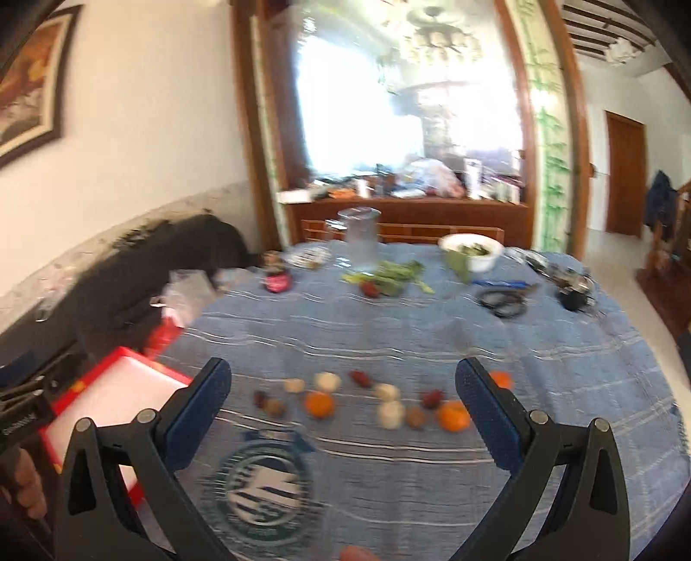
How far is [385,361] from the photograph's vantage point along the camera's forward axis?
35.9 centimetres

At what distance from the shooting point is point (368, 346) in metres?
0.394

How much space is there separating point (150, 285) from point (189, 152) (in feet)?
2.859

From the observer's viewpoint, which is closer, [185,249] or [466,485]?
[466,485]

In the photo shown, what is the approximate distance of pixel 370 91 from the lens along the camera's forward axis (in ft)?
3.463

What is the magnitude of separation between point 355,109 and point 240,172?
0.934 m

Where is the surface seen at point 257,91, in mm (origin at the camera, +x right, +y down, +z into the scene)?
(-535, -1222, 1288)

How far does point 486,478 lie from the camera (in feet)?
0.583

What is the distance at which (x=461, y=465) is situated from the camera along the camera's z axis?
199 mm

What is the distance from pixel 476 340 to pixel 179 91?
1.891 metres

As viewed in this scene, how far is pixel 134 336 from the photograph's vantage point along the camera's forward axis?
2.855 feet

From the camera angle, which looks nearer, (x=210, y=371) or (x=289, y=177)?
(x=210, y=371)

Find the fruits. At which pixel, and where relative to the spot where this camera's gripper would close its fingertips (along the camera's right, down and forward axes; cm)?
[390,415], offset (5.0, 10.0, 12.3)

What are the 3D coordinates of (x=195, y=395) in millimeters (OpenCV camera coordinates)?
(-50, 38, 75)

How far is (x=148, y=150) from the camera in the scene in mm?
1051

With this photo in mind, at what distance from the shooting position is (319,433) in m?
0.265

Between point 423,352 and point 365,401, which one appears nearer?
point 365,401

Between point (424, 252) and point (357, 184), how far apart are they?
723 millimetres
